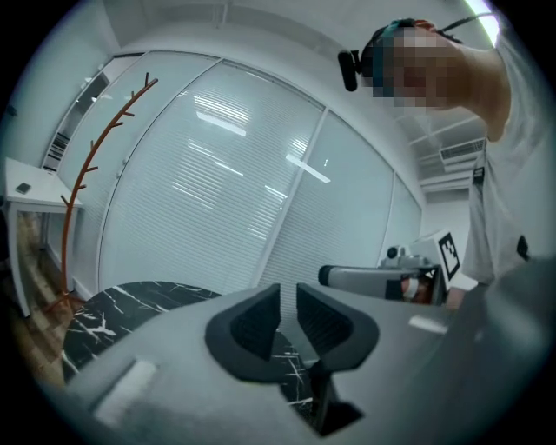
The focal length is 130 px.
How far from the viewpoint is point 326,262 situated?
99.1cm

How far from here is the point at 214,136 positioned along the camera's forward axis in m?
0.726

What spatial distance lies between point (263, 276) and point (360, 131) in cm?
171.2

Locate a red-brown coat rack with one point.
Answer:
(85, 168)

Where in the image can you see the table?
[130,304]

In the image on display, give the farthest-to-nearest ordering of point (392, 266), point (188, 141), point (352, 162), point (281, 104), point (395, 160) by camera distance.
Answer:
point (395, 160) → point (352, 162) → point (281, 104) → point (188, 141) → point (392, 266)

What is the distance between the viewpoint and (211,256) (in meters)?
0.727

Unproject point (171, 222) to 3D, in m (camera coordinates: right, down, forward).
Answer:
(-0.646, 0.008, 0.646)

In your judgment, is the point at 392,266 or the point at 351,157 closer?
the point at 392,266

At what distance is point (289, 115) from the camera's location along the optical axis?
0.906 meters

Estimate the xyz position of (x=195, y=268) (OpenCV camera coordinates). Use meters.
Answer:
(-0.514, 0.289, 0.690)

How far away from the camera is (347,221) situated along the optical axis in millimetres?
1052

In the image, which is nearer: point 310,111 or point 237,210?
point 237,210

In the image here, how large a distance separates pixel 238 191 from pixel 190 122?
2.040 ft

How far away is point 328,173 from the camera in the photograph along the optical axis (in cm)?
100.1

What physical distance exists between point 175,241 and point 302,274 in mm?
879

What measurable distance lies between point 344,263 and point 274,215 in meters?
0.747

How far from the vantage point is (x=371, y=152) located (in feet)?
3.889

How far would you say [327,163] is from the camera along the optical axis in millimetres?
1000
